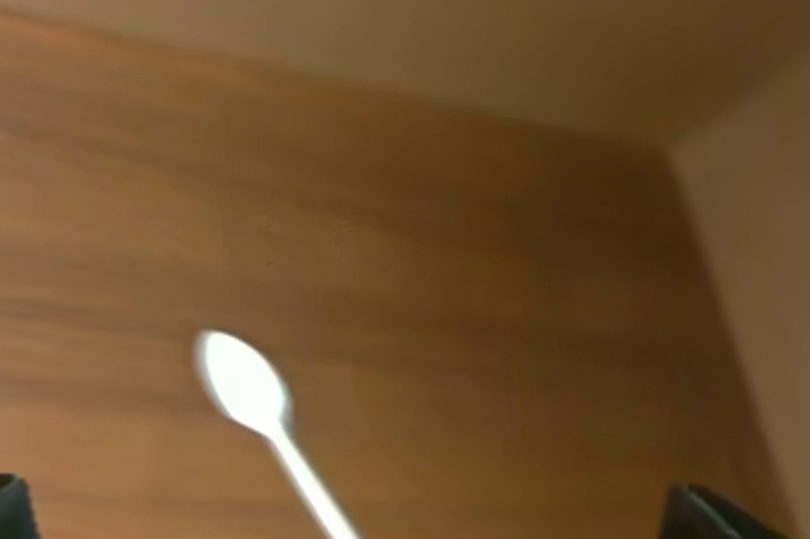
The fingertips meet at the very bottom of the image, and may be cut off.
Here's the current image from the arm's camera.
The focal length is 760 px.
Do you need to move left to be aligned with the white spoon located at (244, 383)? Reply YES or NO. YES
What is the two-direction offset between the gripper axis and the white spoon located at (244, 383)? Left: 0.064 m, down: 0.207 m
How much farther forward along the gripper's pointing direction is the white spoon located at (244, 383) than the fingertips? Roughly 0.319 m
